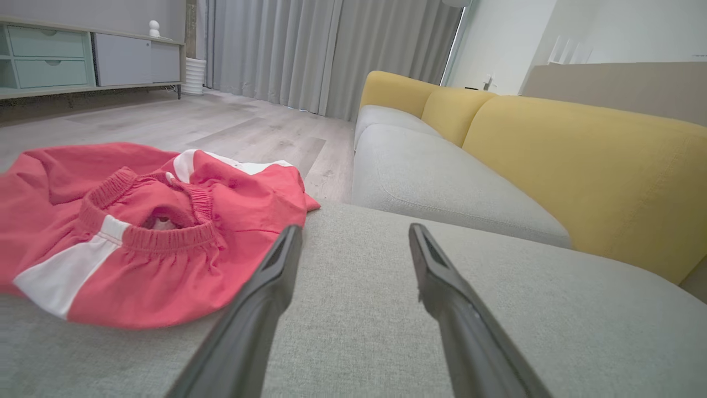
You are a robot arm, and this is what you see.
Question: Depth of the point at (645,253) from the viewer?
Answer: around 0.643 meters

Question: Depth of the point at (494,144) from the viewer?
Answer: around 1.292 meters

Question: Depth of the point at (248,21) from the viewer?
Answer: around 3.155 meters

